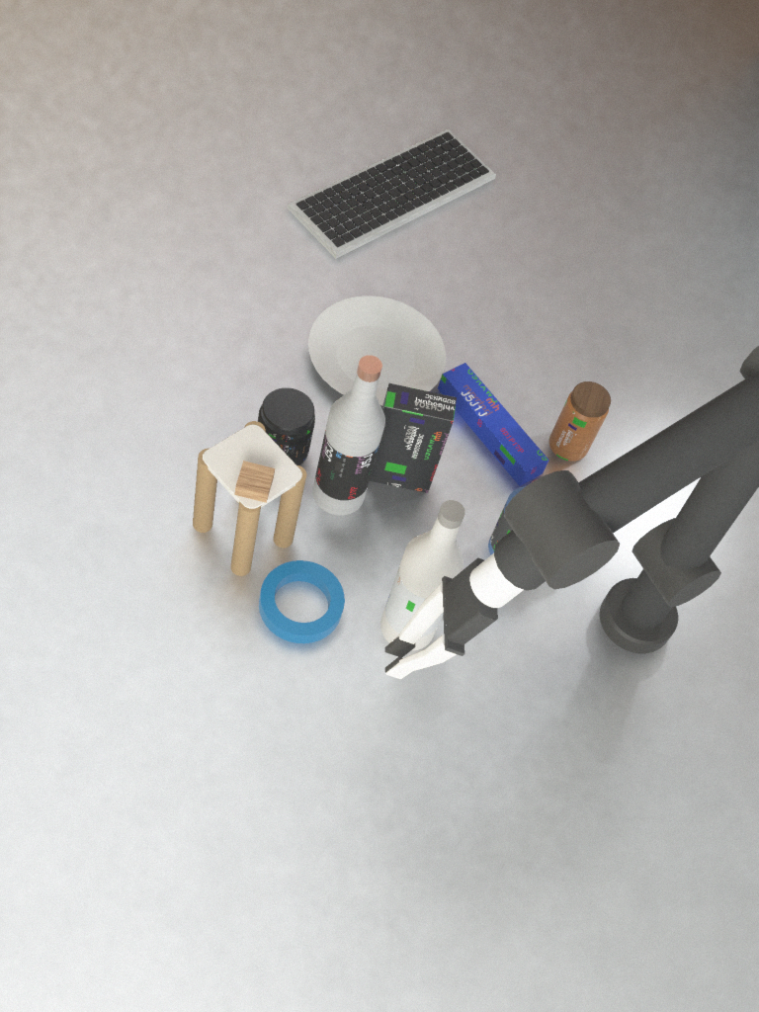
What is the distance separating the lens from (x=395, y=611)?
174.5 centimetres

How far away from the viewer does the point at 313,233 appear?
217.9cm

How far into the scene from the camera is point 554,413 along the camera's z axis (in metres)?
2.069

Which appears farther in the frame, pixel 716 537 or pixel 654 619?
pixel 654 619

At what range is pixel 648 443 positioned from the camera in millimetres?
1346

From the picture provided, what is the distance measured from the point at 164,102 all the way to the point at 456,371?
29.10 inches

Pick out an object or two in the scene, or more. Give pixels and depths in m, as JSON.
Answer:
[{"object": "bottle", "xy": [424, 572], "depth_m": 1.646}]

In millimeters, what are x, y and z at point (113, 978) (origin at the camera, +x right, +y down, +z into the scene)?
(-305, 541, 1525)

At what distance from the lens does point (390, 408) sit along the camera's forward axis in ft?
5.889

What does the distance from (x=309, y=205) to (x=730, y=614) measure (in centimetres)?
94.4

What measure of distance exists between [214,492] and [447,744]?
454 millimetres

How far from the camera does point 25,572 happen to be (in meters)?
1.779

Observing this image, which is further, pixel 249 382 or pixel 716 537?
pixel 249 382

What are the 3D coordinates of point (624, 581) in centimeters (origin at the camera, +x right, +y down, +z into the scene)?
(34.5, 10.7, 188.2)

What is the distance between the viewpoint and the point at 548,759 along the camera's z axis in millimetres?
1757

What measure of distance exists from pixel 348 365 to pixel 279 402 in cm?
21.6

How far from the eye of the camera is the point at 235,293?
82.46 inches
